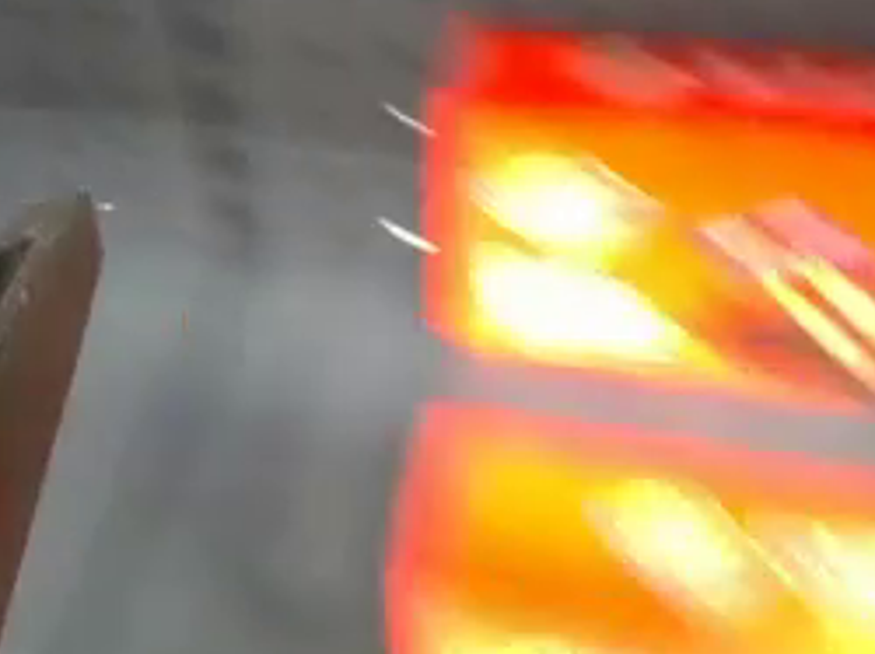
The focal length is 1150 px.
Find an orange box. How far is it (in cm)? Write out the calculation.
Pixel: (705, 215)
Edges: (762, 392), (809, 52)
Apparent size = sqrt((809 - 762)^2 + (392 - 52)^2) = 343 px
Real size: about 11.7 cm
Depth = focal length * real size / apparent size = 1150 * 11.7 / 343 = 39.2 cm
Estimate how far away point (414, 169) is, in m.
0.420
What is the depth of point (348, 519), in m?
0.354
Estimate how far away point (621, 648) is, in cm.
26.0
